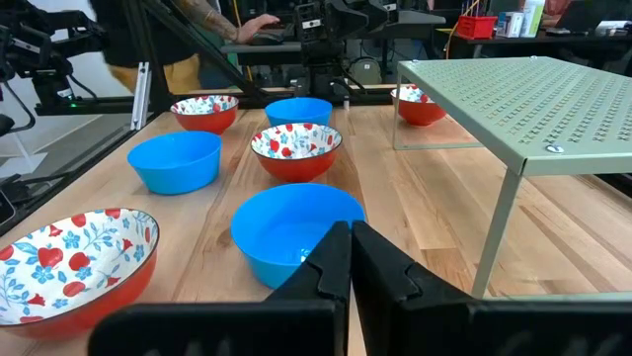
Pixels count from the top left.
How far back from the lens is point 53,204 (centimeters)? 40.5 cm
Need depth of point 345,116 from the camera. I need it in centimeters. 66.5 cm
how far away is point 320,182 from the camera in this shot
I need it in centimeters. 43.3 cm
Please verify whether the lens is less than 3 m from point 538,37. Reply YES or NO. YES
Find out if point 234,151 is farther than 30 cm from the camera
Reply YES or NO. YES
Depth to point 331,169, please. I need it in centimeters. 46.5 cm
